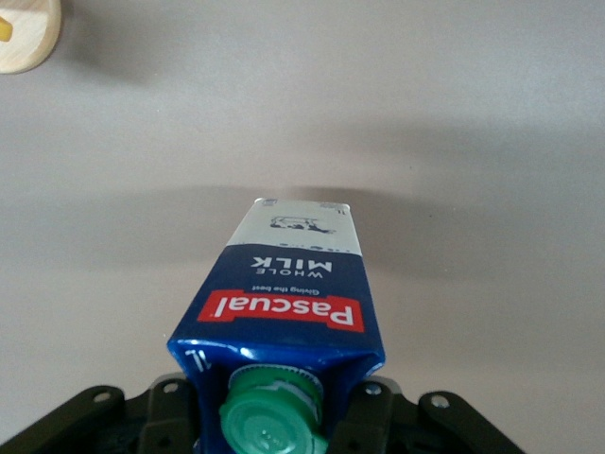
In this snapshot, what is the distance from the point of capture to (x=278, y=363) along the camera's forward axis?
120 millimetres

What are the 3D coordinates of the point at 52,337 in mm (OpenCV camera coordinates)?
(-320, 134, 459)

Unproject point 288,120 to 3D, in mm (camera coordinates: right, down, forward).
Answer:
(-17, -112, 371)

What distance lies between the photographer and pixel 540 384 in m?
0.468

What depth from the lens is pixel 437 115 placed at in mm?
367

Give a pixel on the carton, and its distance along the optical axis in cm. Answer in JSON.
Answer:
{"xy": [285, 302], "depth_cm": 14.4}

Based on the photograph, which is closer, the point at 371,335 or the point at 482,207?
the point at 371,335

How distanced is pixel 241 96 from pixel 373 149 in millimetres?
144

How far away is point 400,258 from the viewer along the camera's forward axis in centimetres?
41.7

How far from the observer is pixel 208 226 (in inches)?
16.07

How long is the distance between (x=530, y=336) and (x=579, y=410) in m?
0.141

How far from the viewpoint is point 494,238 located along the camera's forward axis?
0.407 m

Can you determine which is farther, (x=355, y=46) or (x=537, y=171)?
(x=537, y=171)

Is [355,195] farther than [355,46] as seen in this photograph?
Yes

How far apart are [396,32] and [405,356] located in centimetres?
36.5

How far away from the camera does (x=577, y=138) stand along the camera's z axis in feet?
1.218

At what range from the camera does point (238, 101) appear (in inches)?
14.40

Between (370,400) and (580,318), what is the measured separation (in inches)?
17.92
